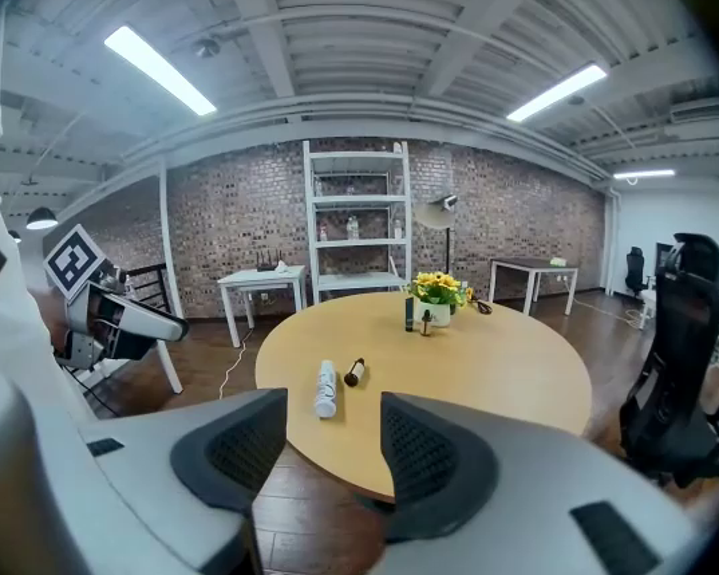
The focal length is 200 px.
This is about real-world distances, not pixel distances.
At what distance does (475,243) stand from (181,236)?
4277 mm

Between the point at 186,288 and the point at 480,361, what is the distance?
346.3 cm

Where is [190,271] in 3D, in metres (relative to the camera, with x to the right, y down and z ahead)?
(-2.431, -0.247, 2.353)

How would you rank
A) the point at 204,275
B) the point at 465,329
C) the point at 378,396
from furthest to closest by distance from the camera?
the point at 204,275 > the point at 465,329 > the point at 378,396

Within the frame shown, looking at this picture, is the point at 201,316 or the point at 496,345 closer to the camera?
the point at 496,345

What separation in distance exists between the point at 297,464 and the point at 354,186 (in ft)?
8.90

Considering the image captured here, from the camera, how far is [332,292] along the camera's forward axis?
104.73 inches

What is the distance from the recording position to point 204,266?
2367mm

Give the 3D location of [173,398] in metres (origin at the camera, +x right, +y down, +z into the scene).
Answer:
(-1.449, 0.886, 1.081)

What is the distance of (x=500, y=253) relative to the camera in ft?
9.30

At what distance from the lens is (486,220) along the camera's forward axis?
2701mm

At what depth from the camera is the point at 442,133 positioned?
2361 mm

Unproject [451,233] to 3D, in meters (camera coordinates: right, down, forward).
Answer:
(1.296, -0.745, 2.685)

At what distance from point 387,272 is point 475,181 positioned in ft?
6.19

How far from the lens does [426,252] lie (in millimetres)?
2703

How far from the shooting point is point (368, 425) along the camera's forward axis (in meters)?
0.30

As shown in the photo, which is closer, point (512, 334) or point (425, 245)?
point (512, 334)

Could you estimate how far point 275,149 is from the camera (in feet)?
7.17

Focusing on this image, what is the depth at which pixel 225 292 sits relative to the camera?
1.76 m

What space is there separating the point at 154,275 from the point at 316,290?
8.652 ft

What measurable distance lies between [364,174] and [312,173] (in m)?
0.65

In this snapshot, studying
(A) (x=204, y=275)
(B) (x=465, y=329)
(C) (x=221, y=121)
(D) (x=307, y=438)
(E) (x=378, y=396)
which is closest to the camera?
(D) (x=307, y=438)

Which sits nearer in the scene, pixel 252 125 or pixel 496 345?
pixel 496 345
